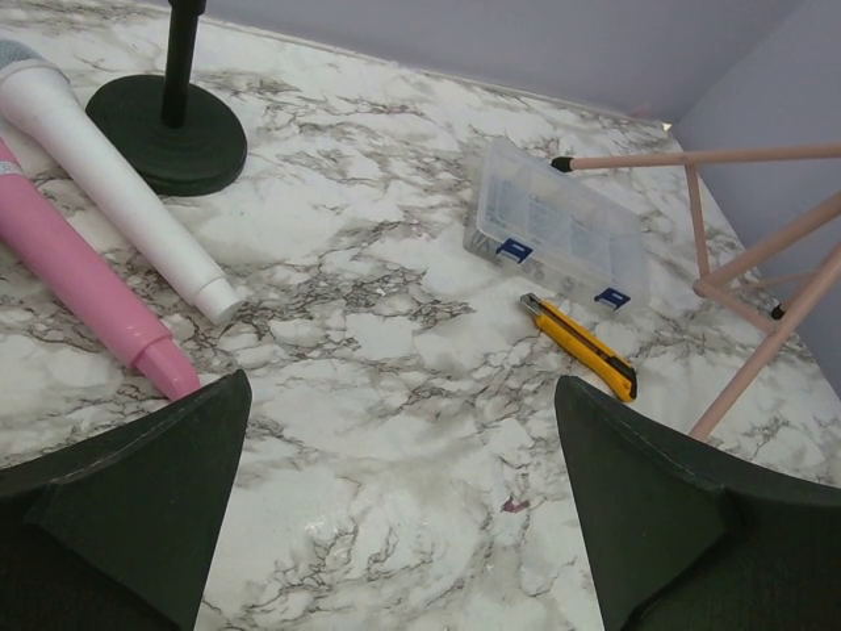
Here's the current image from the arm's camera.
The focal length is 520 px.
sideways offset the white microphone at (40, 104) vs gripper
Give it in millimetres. Left: 243 mm.
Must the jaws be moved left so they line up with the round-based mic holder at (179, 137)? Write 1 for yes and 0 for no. 1
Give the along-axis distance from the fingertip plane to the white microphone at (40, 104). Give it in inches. 9.4 in.
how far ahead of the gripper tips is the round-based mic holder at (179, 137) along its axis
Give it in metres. 0.278 m.
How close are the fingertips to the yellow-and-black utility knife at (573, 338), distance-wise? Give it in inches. 14.5 in.
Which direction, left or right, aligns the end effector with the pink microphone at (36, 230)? Left.
